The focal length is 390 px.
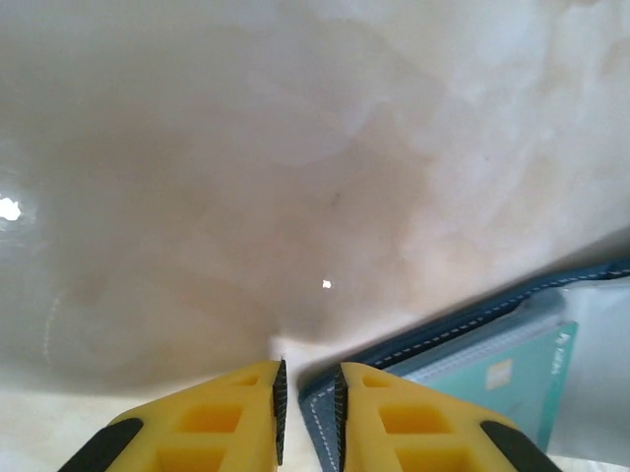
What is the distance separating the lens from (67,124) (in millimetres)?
60

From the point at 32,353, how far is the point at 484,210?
0.351 ft

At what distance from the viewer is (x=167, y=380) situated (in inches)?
3.60

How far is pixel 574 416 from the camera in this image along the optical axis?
139 mm

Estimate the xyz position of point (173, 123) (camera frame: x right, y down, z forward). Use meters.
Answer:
(-0.023, -0.020, 0.065)

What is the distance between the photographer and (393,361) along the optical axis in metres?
0.11

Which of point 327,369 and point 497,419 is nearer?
point 497,419

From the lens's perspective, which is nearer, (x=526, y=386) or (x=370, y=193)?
(x=370, y=193)

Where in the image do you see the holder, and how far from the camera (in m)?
[443,329], 0.110 m

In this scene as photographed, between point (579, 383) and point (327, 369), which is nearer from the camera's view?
point (327, 369)

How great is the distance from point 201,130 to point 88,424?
0.07 m

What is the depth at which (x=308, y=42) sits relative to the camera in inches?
2.61

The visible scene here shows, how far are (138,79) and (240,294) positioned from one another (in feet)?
0.15

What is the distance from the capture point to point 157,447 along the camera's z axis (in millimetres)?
58

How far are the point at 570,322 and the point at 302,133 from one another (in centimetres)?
9.9

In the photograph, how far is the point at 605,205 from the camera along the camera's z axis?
11.3cm

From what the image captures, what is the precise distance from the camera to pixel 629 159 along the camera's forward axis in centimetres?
10.7

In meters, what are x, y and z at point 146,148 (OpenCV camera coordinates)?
(-0.028, -0.015, 0.066)
